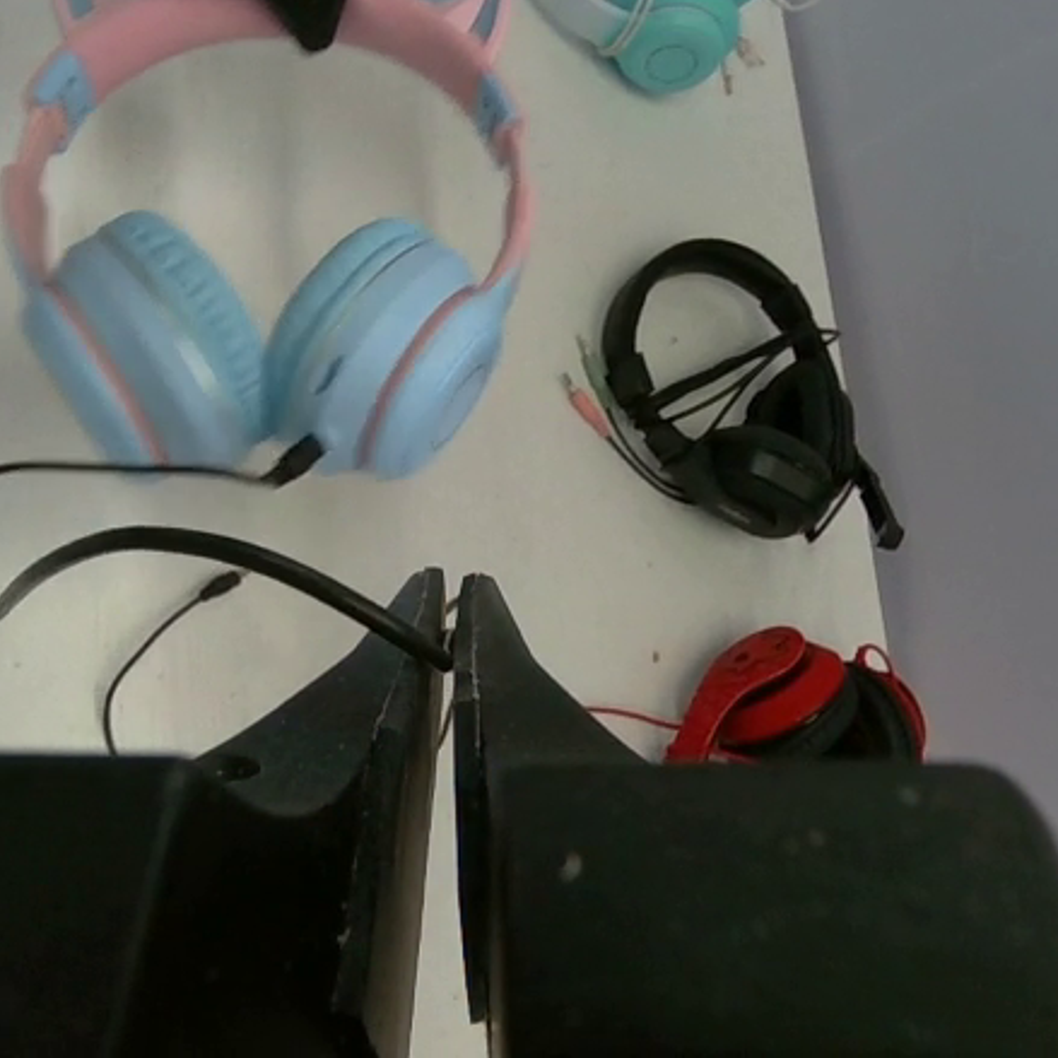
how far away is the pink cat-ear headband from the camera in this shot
Approx. 10.9 inches.
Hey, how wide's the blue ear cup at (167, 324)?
Approx. 2.3 inches.
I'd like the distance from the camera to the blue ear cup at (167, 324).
Approx. 10.5 inches.
